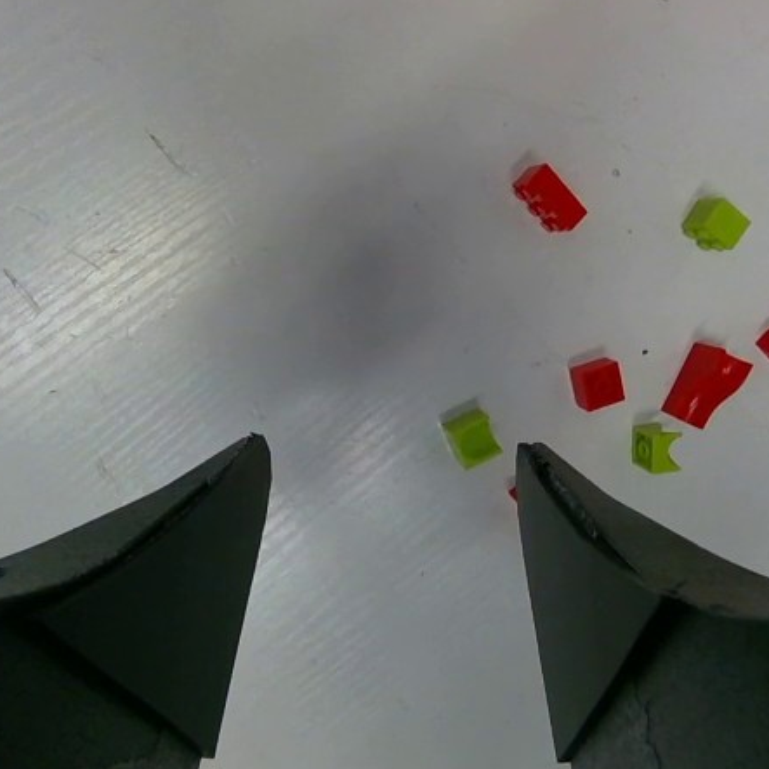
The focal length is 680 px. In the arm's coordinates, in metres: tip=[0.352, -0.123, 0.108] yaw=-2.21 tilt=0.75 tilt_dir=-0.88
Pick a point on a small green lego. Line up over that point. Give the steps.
Small green lego: pixel (716, 221)
Spot straight below the gripper: (344, 378)
Offset right in the picture ≈ 0.139 m
Offset up in the picture ≈ 0.058 m
Picture right, in the arm's axes = (cos(yaw), sin(yaw)) = (cos(-2.21), sin(-2.21)) = (-0.597, -0.803)
Picture up, in the arm's axes = (-sin(yaw), cos(yaw)) = (0.803, -0.597)
Move = offset right * picture right + offset up * picture up = 0.139 * (-0.597, -0.803) + 0.058 * (0.803, -0.597) = (-0.036, -0.146) m
Target = tip + move = (0.352, -0.123) + (-0.036, -0.146) = (0.316, -0.269) m
Distance to move = sqrt((-0.036)^2 + (-0.146)^2) = 0.150 m
Lined up before the move (within 0.02 m)? 0.150 >= 0.02, so no
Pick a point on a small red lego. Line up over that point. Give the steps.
Small red lego: pixel (710, 375)
Spot straight below the gripper: (344, 378)
Offset right in the picture ≈ 0.144 m
Offset up in the picture ≈ 0.000 m
Picture right, in the arm's axes = (cos(yaw), sin(yaw)) = (cos(-2.21), sin(-2.21)) = (-0.597, -0.803)
Picture up, in the arm's axes = (-sin(yaw), cos(yaw)) = (0.803, -0.597)
Move = offset right * picture right + offset up * picture up = 0.144 * (-0.597, -0.803) + 0.000 * (0.803, -0.597) = (-0.086, -0.116) m
Target = tip + move = (0.352, -0.123) + (-0.086, -0.116) = (0.266, -0.239) m
Distance to move = sqrt((-0.086)^2 + (-0.116)^2) = 0.144 m
Lined up before the move (within 0.02 m)? 0.144 >= 0.02, so no
